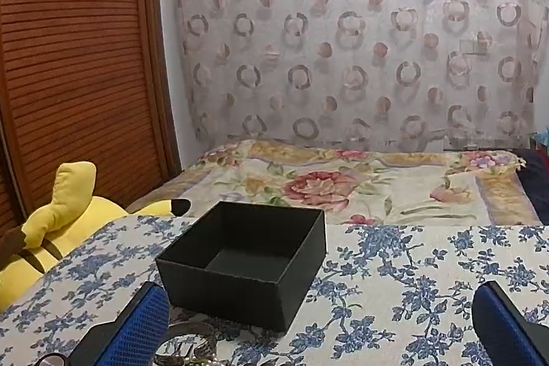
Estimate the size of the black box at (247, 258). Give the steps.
Actual span ≈ 14.7 cm
Edges: (173, 240), (316, 275)
Span in pixels = √((316 − 173)² + (275 − 240)²) = 147 px
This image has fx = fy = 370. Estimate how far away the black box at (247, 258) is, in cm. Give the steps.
Depth = focal length × actual span / span in pixels = 370 × 14.7 / 147 = 37.0 cm
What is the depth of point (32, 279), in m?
0.514
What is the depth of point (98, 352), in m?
0.071
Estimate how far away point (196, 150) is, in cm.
250.0
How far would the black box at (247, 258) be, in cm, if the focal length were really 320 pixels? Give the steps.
Depth = focal length × actual span / span in pixels = 320 × 14.7 / 147 = 32.0 cm
